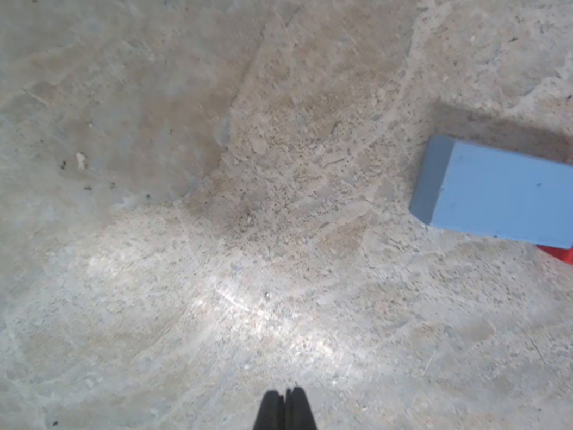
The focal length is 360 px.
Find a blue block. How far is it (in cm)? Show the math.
Position in the image: (487, 191)
Edge pixels: (495, 236), (514, 153)
Size in pixels = sqrt((514 - 495)^2 + (236 - 153)^2) = 85 px
True size: about 2.8 cm
Distance = focal length * true size / size in pixels = 360 * 2.8 / 85 = 11.9 cm
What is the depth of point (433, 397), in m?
0.16
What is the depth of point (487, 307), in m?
0.15
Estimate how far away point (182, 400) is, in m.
0.14
